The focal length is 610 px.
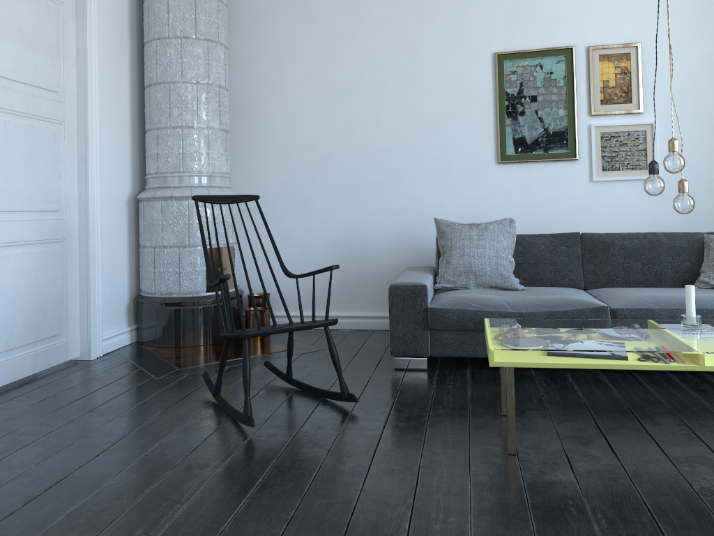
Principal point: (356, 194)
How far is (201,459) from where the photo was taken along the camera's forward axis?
2.26m

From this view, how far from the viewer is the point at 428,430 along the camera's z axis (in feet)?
8.20

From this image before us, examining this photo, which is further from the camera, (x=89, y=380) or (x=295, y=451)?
(x=89, y=380)

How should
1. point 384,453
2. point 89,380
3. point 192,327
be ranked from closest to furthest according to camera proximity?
point 384,453, point 89,380, point 192,327

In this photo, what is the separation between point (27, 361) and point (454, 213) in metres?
2.89

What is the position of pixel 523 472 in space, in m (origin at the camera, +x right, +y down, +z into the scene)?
(0.56, 0.94, 2.08)

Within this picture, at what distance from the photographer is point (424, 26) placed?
460 centimetres

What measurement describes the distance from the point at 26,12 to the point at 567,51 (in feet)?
11.5

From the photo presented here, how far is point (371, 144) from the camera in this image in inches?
183

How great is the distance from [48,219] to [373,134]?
7.49 ft

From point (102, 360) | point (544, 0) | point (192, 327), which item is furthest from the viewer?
point (544, 0)

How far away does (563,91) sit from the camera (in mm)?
4418

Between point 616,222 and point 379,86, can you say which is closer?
point 616,222

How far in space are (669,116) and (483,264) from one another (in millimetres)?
1783

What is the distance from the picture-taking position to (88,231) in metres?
3.88

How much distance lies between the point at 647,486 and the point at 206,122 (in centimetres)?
342

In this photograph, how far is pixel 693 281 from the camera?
150 inches

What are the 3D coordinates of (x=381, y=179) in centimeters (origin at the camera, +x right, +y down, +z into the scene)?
(18, -11, 464)

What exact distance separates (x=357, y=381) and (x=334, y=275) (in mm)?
1503

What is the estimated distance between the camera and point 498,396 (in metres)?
2.93

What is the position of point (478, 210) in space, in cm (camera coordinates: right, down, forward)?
(89, 11, 450)

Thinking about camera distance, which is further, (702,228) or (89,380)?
(702,228)

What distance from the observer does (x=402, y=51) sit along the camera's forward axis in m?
4.63
